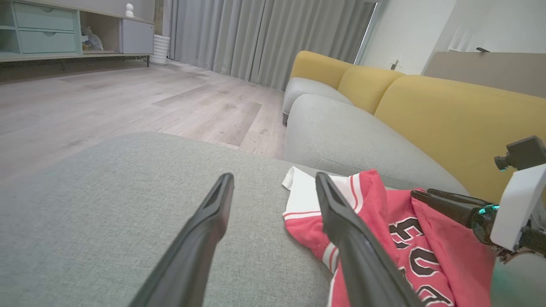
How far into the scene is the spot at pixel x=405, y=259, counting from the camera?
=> It's roughly 0.23 meters from the lens.
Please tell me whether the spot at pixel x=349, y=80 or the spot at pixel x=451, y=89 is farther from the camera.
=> The spot at pixel x=349, y=80, by depth.
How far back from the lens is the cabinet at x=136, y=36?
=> That's 2.06 meters.
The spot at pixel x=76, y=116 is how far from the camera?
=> Roughly 1.07 meters from the viewpoint.
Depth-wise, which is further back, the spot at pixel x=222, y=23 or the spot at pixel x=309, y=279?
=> Farther: the spot at pixel x=222, y=23
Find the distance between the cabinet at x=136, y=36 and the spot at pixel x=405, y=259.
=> roughly 2.78 meters
